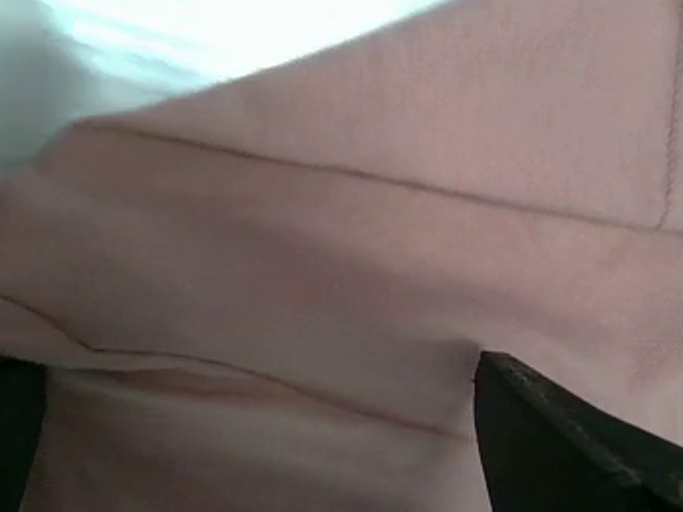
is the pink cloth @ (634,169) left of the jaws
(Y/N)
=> N
